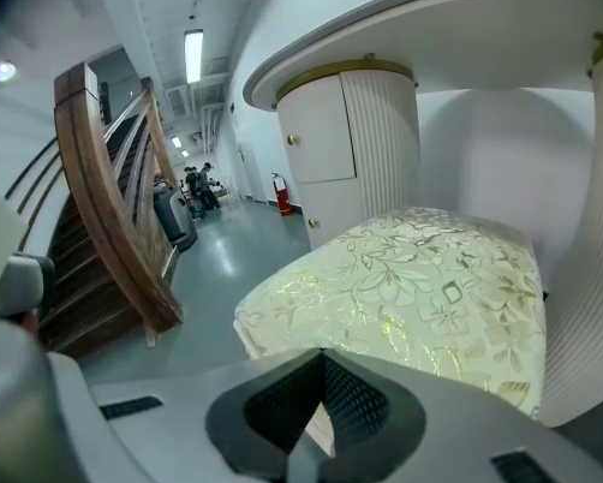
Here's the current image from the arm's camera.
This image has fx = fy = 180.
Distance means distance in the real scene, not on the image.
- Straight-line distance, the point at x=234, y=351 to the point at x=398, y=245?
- 31.4 inches
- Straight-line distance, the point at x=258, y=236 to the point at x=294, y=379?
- 68.6 inches
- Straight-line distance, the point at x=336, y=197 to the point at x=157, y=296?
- 41.6 inches
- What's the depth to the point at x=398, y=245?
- 7.4 inches
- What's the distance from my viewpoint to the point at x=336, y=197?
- 14.0 inches
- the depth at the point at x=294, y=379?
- 2.9 inches
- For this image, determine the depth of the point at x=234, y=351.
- 27.3 inches
